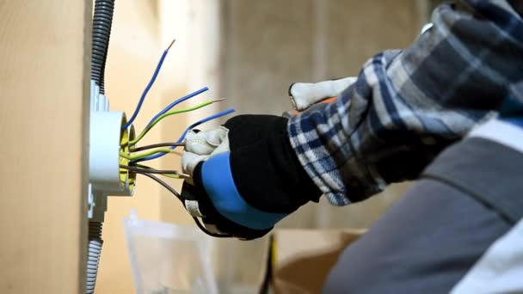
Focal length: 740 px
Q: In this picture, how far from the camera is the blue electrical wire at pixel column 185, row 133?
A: Approximately 73.5 cm.
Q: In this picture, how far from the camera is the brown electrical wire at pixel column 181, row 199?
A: Approximately 71.8 cm.
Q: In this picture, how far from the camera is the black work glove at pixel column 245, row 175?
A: Approximately 65.5 cm.
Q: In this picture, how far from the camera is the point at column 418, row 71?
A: Approximately 58.2 cm.
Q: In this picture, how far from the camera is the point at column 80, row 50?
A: Approximately 63.7 cm.
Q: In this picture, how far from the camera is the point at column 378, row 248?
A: Approximately 53.0 cm.
